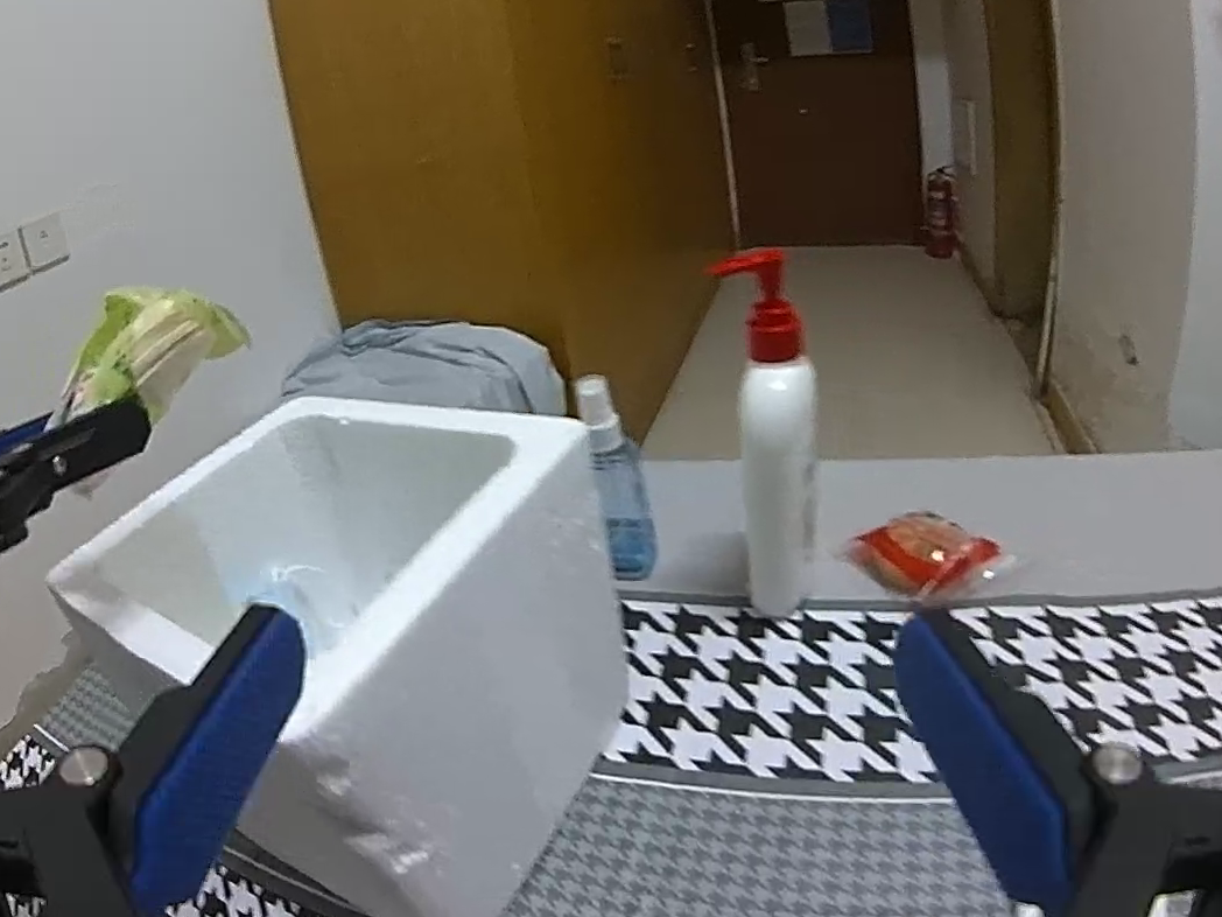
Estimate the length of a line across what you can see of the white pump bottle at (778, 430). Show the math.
True size ≈ 4.0 cm
Opposite edges: (739, 435), (817, 426)
Size in the image = √((817 - 739)² + (435 - 426)²) = 79 px
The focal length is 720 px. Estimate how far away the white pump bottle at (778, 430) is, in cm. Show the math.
Distance from the camera = focal length · true size / size in the image = 720 · 4.0 / 79 = 36.5 cm
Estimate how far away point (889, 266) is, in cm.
329.7
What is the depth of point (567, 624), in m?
0.28
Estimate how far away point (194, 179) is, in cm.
121.8
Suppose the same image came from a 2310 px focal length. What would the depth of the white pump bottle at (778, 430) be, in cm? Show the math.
Distance from the camera = focal length · true size / size in the image = 2310 · 4.0 / 79 = 117.0 cm
